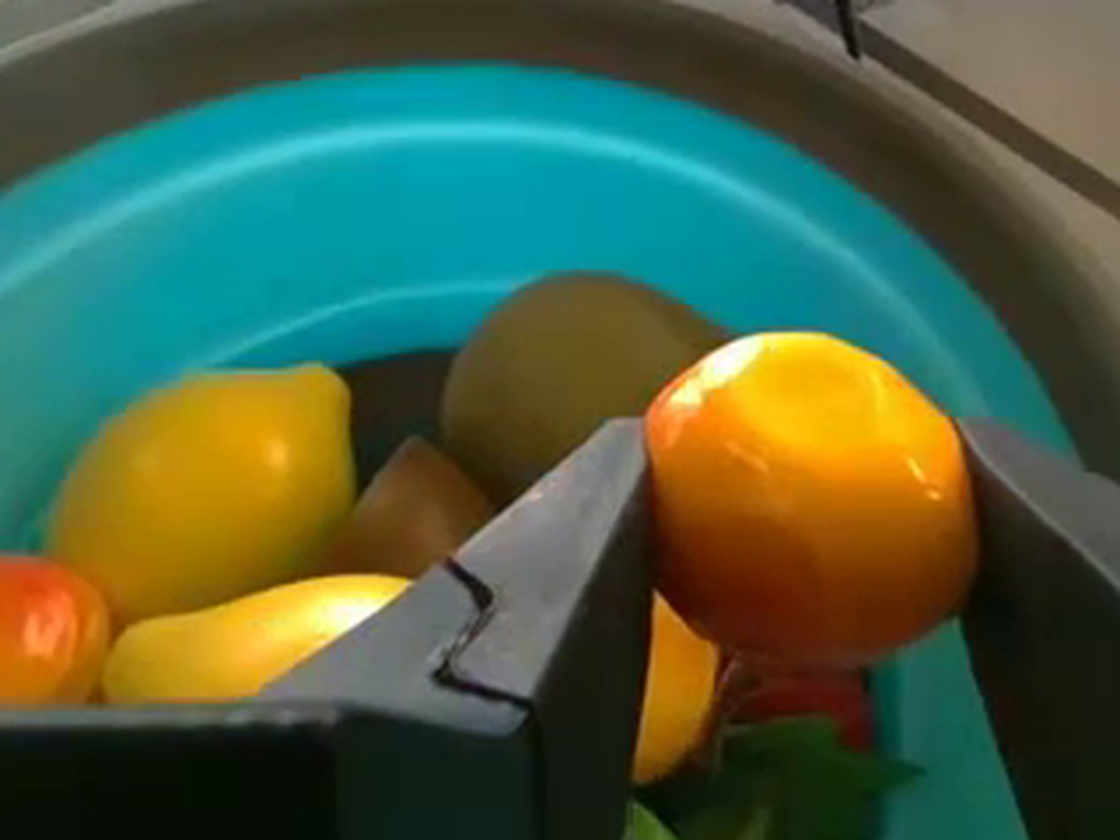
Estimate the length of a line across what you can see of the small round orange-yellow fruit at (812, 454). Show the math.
True size ≈ 2.7 cm
Opposite edges: (812, 334), (812, 663)
Size in pixels = 663 - 334 = 329 px
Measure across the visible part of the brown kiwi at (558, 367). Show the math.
True size ≈ 4.2 cm
Opposite edges: (456, 456), (652, 287)
Size in pixels = sqrt((652 - 456)^2 + (456 - 287)^2) = 259 px
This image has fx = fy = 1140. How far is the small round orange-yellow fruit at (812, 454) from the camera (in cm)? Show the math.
Depth = focal length * true size / size in pixels = 1140 * 2.7 / 329 = 9.4 cm
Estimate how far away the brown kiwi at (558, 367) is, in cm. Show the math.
Depth = focal length * true size / size in pixels = 1140 * 4.2 / 259 = 18.5 cm
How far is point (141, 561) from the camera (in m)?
0.160
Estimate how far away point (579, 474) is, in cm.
8.9
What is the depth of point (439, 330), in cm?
21.0
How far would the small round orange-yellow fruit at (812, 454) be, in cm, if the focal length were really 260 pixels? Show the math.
Depth = focal length * true size / size in pixels = 260 * 2.7 / 329 = 2.1 cm
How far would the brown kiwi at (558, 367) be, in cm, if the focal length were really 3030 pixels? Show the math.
Depth = focal length * true size / size in pixels = 3030 * 4.2 / 259 = 49.1 cm
